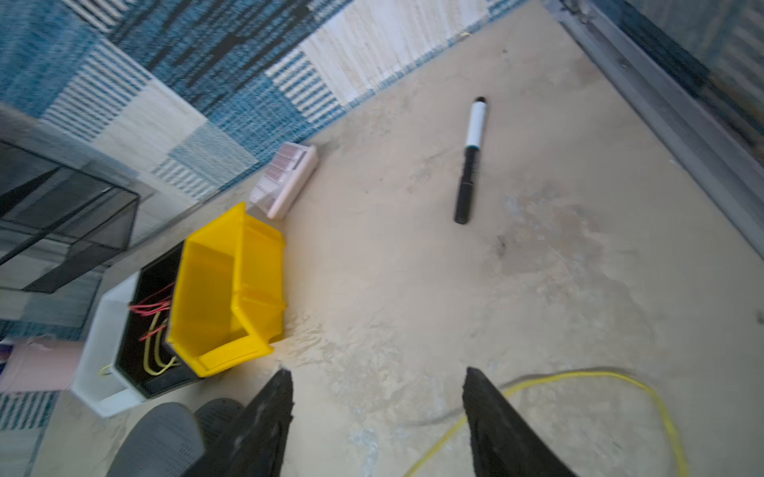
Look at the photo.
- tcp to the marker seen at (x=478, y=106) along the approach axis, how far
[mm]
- 272 mm
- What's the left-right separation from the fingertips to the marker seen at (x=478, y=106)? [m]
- right: 0.119 m
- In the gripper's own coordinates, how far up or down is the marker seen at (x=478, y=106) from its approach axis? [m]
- up: 0.072 m
